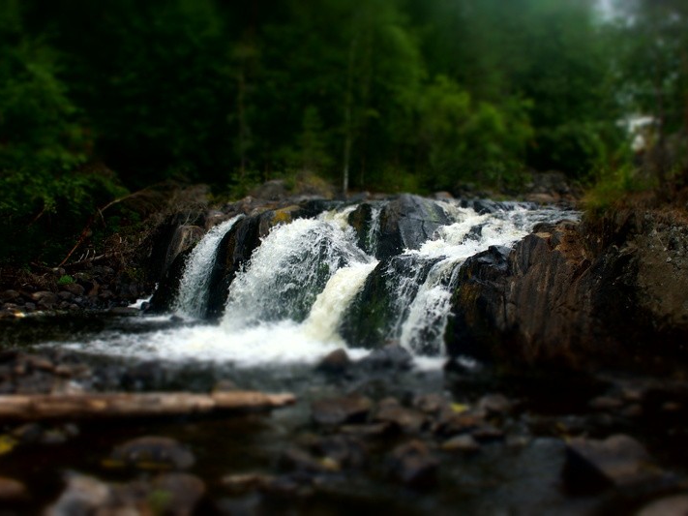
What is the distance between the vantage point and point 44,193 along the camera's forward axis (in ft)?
47.2

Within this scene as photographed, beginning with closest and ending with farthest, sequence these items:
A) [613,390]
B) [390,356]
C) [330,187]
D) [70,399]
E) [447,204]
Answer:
[70,399], [613,390], [390,356], [447,204], [330,187]

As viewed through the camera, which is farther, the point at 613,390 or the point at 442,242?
the point at 442,242

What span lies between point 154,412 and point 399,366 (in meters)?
3.52

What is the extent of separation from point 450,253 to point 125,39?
20.1 m

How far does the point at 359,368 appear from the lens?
7.70 m

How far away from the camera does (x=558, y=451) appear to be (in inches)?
204

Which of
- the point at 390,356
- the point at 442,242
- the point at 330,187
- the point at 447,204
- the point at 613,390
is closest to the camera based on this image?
the point at 613,390

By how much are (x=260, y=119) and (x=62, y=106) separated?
8287mm

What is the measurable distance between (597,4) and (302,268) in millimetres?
16323

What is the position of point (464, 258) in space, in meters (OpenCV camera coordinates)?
(2.11, 0.00, 9.18)

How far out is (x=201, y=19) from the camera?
23.6 metres

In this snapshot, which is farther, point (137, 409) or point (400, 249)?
point (400, 249)

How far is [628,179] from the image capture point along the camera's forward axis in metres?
10.1

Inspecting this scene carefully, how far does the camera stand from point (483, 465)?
16.3 ft

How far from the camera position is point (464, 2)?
3377cm

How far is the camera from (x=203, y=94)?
23394 mm

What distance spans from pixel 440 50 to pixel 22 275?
85.7ft

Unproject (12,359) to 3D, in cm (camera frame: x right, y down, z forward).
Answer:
(-434, 133, 700)

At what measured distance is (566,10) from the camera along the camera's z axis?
31703mm

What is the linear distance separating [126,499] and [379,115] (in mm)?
20816

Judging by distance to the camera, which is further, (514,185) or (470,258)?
(514,185)

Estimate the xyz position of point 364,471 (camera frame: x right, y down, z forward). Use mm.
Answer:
(185, 1932, 4779)
